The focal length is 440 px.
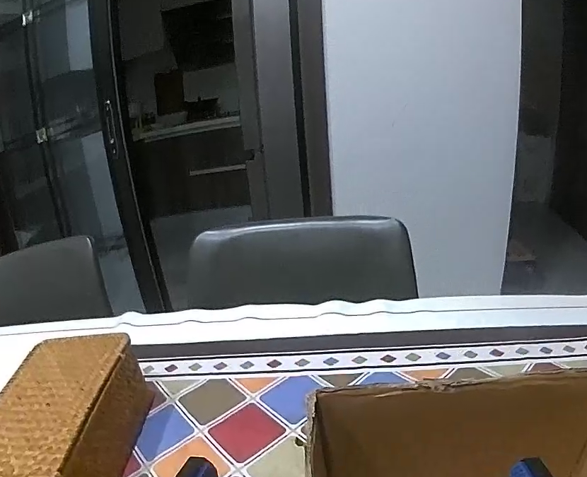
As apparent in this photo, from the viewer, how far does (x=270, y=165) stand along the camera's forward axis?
1571 mm

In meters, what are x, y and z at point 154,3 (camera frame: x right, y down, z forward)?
(-1.172, -1.971, 3.065)

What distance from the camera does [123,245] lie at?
5.474ft

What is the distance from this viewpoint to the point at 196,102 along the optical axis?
3.528m

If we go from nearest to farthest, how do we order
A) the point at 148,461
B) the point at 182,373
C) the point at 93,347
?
the point at 148,461 < the point at 93,347 < the point at 182,373

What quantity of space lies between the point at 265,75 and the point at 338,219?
3.008 feet

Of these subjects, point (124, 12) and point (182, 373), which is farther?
point (124, 12)

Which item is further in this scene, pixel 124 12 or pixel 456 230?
pixel 124 12

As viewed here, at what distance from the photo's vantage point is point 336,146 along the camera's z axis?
1321 mm

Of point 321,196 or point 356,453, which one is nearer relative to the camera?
point 356,453

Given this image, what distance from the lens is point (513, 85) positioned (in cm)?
117.3

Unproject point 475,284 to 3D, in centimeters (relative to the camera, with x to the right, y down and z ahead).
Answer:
(64.1, 14.7, 144.1)

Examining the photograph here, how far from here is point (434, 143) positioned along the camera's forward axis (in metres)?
1.281

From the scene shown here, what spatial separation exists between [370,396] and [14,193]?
74.21 inches

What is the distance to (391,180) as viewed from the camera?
134.0cm

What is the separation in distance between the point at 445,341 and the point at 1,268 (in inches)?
35.98

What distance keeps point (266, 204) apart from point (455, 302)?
113.7 cm

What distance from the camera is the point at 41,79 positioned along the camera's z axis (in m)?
1.421

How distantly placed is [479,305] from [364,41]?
0.904 m

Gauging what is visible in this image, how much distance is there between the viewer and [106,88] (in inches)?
55.05

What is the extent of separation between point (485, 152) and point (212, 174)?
2.478 meters

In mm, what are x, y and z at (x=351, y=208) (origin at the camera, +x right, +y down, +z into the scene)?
(183, -99, 1388)

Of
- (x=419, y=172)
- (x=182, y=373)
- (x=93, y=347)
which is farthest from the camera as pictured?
(x=419, y=172)
